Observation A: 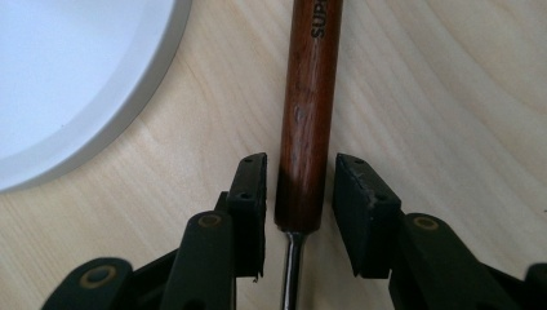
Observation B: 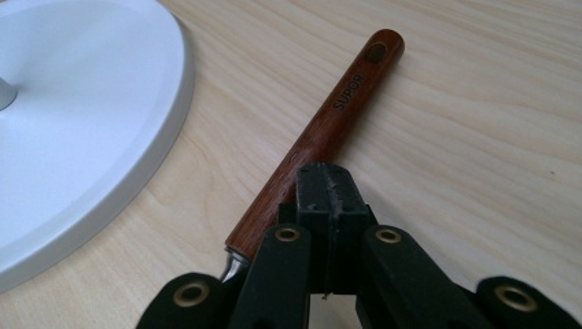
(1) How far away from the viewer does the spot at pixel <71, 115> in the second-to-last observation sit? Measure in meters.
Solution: 0.112 m
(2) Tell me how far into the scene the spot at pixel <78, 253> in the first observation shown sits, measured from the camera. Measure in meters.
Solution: 0.125 m
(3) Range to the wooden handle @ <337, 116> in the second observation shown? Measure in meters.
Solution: 0.115 m
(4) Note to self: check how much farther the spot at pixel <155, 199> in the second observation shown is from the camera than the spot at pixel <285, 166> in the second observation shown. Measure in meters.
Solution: 0.036 m
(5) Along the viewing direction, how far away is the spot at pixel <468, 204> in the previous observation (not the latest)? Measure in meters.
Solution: 0.113 m
